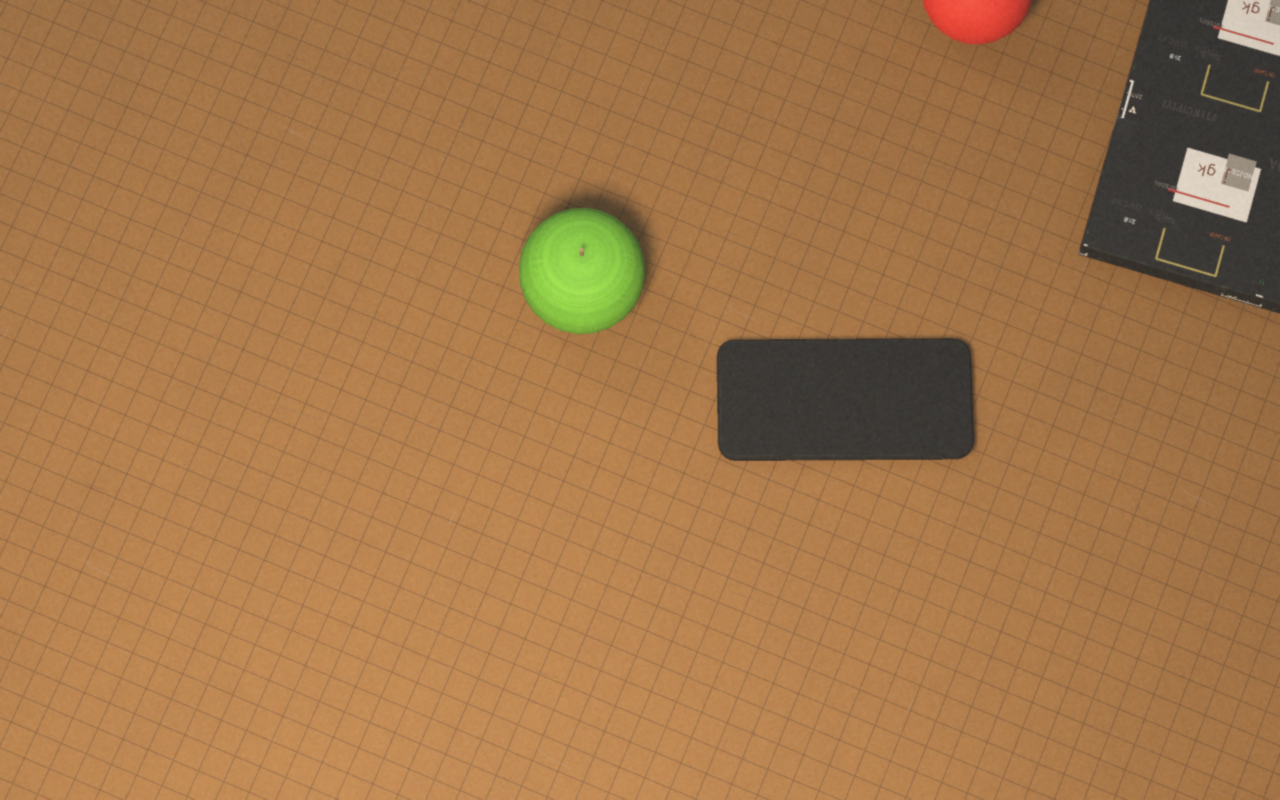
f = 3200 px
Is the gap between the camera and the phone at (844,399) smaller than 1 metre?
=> No
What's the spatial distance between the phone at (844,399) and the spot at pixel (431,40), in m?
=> Approx. 0.35 metres
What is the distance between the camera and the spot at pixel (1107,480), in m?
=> Approx. 1.99 metres
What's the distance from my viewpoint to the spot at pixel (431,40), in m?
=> Approx. 2.05 metres
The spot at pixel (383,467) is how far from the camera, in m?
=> Approx. 1.99 metres
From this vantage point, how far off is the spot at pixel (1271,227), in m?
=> Approx. 2.01 metres
